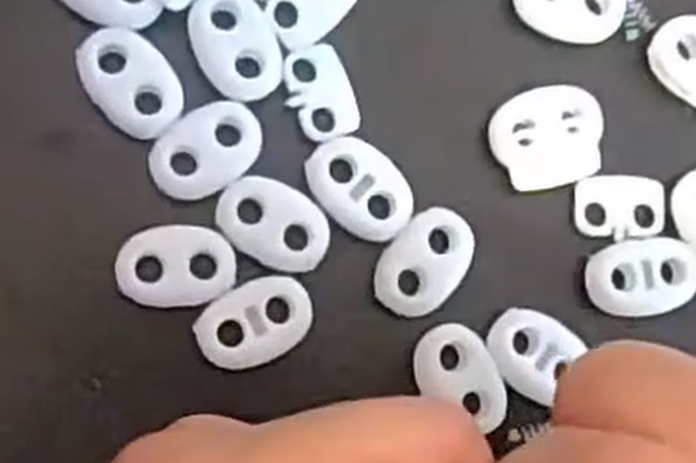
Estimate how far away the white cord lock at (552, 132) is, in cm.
20.7
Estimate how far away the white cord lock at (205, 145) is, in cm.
19.8
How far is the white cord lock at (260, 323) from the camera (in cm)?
19.9
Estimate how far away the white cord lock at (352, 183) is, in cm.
20.1
